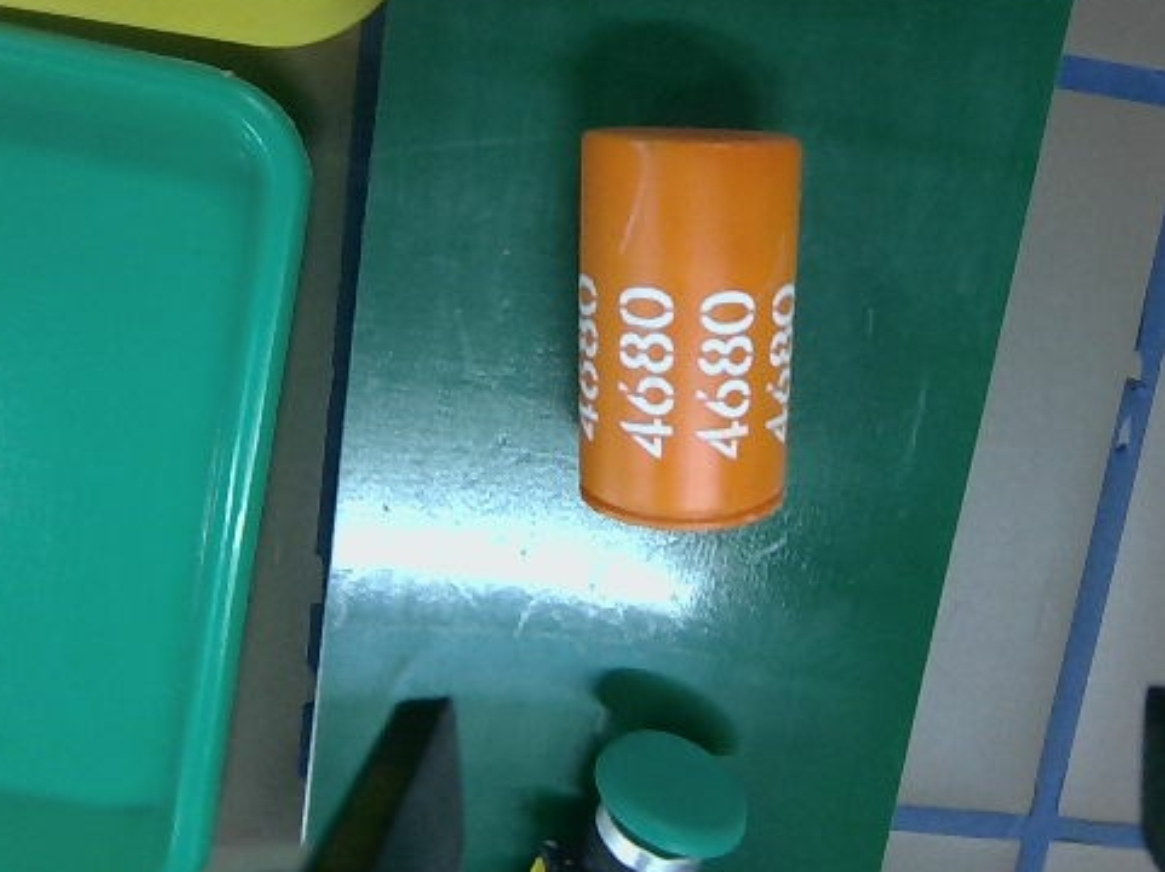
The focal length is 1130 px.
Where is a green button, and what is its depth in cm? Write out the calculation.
Position in the image: (669, 795)
Endpoints: (598, 759), (743, 831)
Span in pixels = sqrt((743 - 598)^2 + (831 - 759)^2) = 162 px
Real span ≈ 3.9 cm
Distance from the camera = focal length * real span / span in pixels = 1130 * 3.9 / 162 = 27.2 cm
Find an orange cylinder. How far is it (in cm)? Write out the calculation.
Position in the image: (686, 289)
Endpoints: (679, 527), (692, 130)
Span in pixels = sqrt((692 - 679)^2 + (527 - 130)^2) = 397 px
Real span ≈ 8.1 cm
Distance from the camera = focal length * real span / span in pixels = 1130 * 8.1 / 397 = 23.1 cm
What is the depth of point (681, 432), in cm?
22.9
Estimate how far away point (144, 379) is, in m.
0.320
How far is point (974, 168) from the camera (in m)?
0.256
